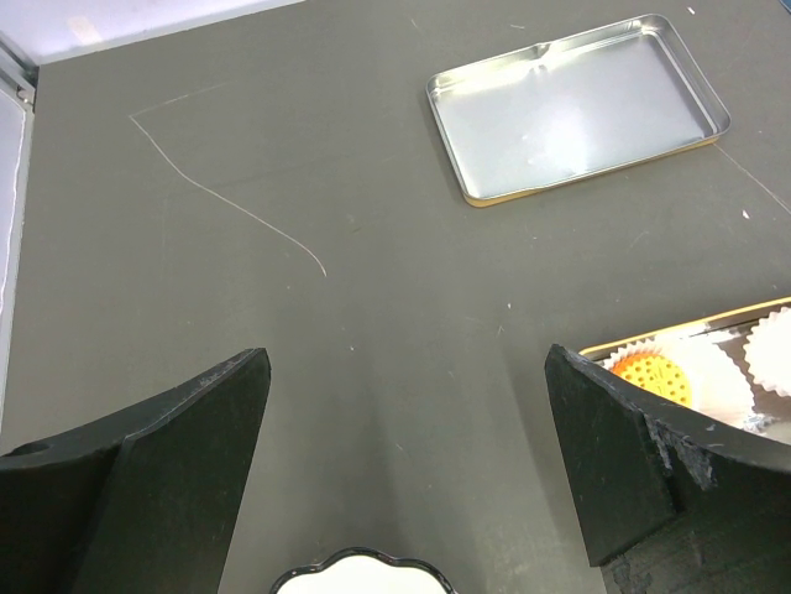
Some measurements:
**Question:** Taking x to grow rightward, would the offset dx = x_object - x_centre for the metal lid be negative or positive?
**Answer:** positive

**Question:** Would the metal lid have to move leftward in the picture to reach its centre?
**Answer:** yes

